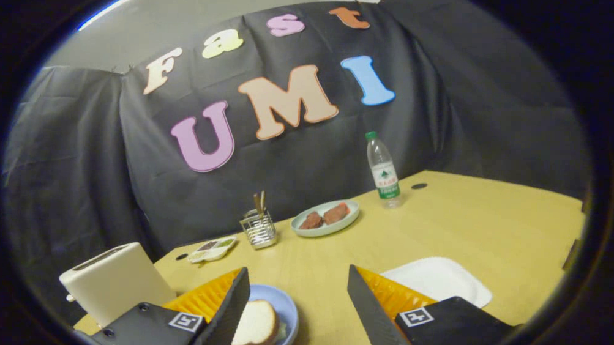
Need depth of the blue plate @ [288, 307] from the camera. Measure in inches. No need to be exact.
8 inches
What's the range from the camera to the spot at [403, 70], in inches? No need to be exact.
31 inches
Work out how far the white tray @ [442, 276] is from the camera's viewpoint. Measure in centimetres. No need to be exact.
18 centimetres
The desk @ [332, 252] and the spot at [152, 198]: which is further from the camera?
the spot at [152, 198]
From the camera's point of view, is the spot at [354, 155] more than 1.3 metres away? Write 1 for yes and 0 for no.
0
